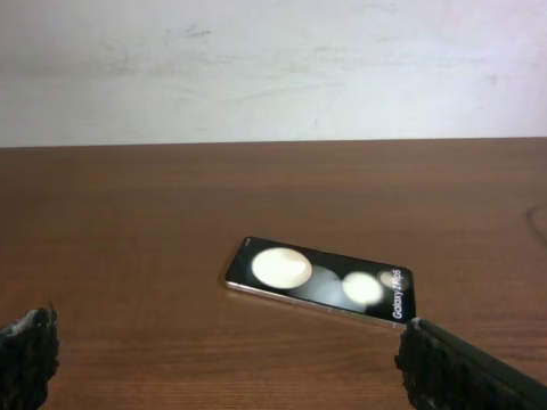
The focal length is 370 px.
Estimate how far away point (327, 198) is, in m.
0.470
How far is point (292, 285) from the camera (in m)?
0.333
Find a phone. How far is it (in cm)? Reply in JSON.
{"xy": [332, 283], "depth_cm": 33.4}
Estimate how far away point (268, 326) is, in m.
0.304
